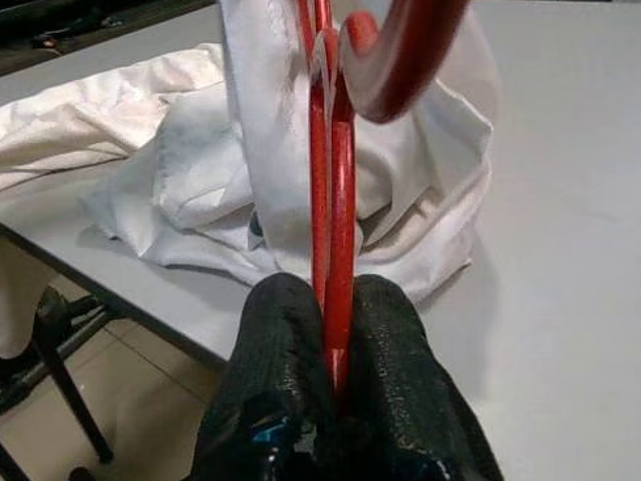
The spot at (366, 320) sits 76 millimetres from the camera.
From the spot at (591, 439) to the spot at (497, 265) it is 104 millimetres.
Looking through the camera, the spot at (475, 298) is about 260 millimetres away.
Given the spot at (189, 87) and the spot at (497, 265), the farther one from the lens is the spot at (189, 87).
